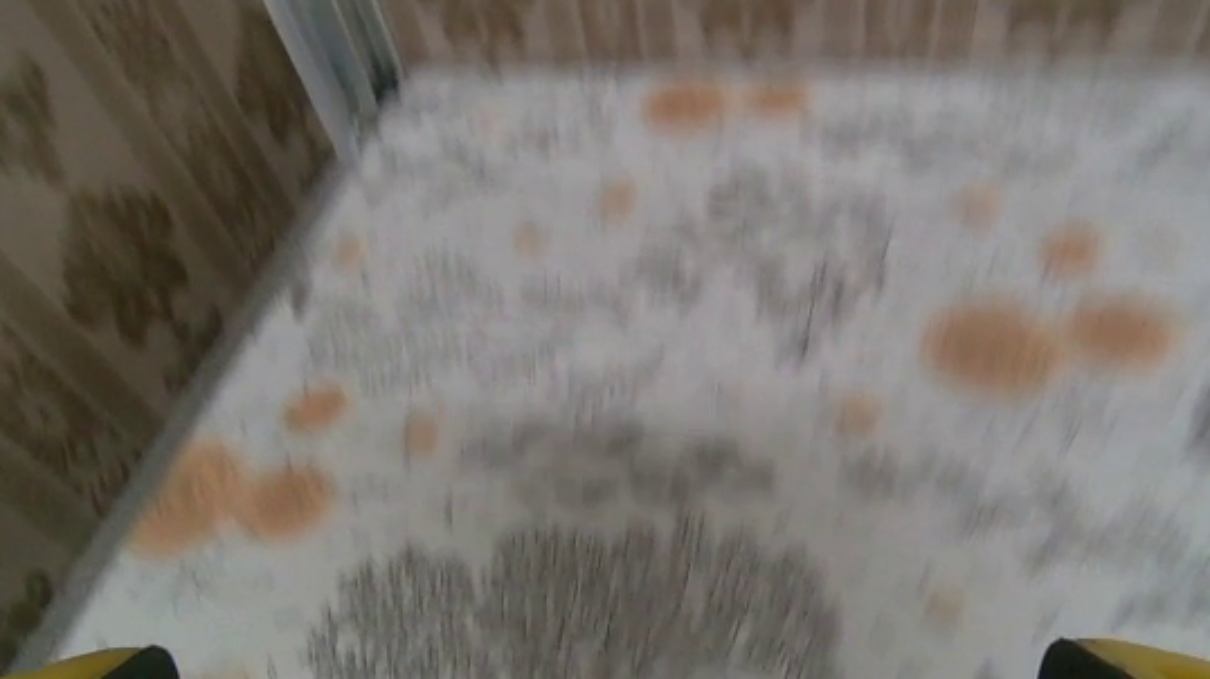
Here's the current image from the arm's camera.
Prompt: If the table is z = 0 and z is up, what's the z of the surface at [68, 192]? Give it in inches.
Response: It's 2.2 inches up.

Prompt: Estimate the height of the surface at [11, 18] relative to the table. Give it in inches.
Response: Its height is 4.5 inches.

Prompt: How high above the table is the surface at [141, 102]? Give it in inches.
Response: Its height is 2.3 inches.

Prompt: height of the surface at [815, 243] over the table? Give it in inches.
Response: It's 0.0 inches up.

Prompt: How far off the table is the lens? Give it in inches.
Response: The camera is at 9.5 inches.

